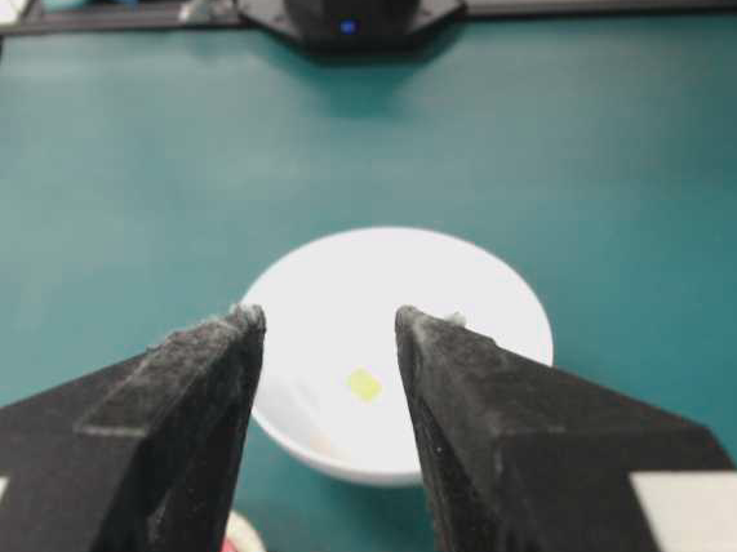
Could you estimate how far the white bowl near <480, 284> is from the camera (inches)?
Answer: 17.6
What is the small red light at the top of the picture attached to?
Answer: The light is blue, on a dark object.
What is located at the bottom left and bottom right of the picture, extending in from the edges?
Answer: They are the two dark fingers of a gripper.
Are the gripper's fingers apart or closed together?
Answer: The gripper's fingers are apart, with a gap between them.
